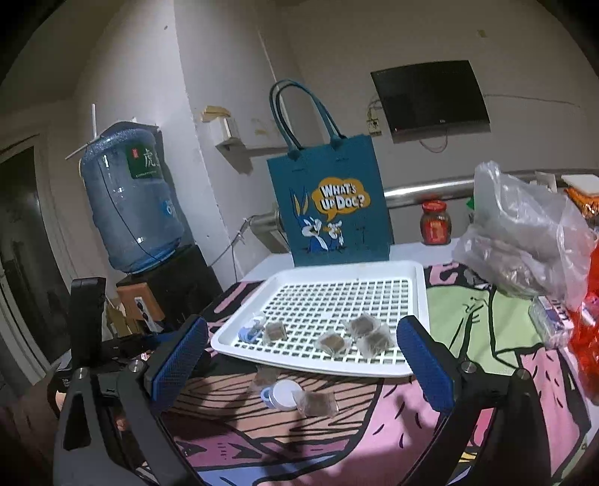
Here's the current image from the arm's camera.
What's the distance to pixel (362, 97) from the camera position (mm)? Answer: 1312 millimeters
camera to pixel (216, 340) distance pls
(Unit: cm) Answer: 33.2 centimeters
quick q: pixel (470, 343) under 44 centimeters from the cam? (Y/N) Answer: Y
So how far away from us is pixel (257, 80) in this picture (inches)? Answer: 32.9 inches
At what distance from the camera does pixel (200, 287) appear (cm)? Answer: 63.7 centimeters
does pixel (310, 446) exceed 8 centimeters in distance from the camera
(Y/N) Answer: Y
